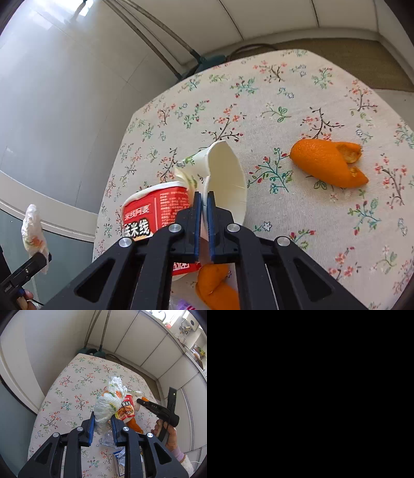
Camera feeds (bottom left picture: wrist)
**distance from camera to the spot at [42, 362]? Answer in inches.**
11.5

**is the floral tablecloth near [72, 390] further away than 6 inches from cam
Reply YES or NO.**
YES

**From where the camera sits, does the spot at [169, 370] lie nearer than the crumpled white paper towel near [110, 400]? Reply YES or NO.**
NO

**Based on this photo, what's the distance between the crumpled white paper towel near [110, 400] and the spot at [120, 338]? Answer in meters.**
0.905

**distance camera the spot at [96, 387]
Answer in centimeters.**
32.3

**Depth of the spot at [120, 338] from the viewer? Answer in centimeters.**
72.0

